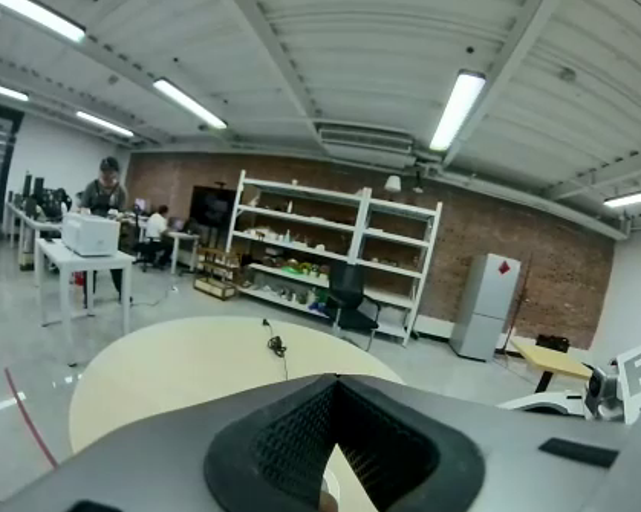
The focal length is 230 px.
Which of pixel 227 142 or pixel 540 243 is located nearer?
pixel 540 243

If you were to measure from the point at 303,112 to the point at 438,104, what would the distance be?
1.557 meters

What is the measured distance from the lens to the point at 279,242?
3.353 meters

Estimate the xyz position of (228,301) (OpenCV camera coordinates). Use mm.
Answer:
(-1333, 659, 3210)

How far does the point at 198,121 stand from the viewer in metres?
3.505

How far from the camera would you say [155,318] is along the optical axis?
2.190 metres

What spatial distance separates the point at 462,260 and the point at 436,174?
1388 millimetres

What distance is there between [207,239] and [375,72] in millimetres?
3721

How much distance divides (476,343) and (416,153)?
110.57 inches

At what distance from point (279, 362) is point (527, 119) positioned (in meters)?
3.008

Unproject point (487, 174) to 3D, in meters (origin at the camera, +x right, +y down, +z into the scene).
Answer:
(2.754, -1.378, 3.223)

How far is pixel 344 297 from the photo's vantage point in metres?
2.563

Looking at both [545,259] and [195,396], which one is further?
[545,259]

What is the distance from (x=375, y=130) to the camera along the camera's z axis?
2.757m

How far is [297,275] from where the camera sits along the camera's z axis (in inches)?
129.37

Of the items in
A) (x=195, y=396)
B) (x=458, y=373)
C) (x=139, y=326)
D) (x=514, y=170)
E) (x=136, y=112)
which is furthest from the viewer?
(x=136, y=112)

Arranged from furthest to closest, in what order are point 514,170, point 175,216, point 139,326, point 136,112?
1. point 175,216
2. point 136,112
3. point 514,170
4. point 139,326

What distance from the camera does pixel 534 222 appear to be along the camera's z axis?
2953 millimetres

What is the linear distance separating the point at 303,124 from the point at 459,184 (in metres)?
2.510

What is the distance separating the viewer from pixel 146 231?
3.709 m

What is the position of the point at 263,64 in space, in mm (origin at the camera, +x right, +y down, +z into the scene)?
(-610, -2002, 2014)

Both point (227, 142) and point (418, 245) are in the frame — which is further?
point (227, 142)

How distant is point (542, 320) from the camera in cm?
290.2
